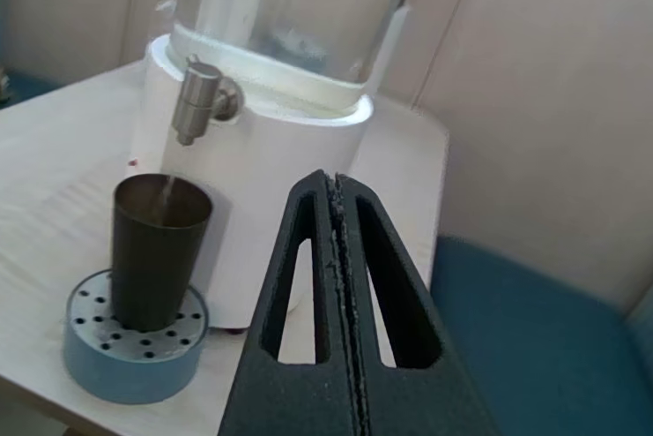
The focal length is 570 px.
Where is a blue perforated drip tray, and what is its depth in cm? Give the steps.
Location: (134, 352)
Endpoints: (65, 328), (201, 352)
Size in pixels = √((201 - 65)² + (352 - 328)²) = 138 px
True size ≈ 11.2 cm
Distance = focal length · true size / size in pixels = 570 · 11.2 / 138 = 46.3 cm
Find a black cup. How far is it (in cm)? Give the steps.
Location: (156, 258)
Endpoints: (125, 327), (171, 175)
Size in pixels = √((171 - 125)² + (327 - 175)²) = 159 px
True size ≈ 13.1 cm
Distance = focal length · true size / size in pixels = 570 · 13.1 / 159 = 47.0 cm
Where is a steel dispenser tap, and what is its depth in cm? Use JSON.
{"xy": [200, 99], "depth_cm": 39.6}
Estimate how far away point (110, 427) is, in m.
0.442
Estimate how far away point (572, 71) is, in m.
1.268
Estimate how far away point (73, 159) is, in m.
0.755
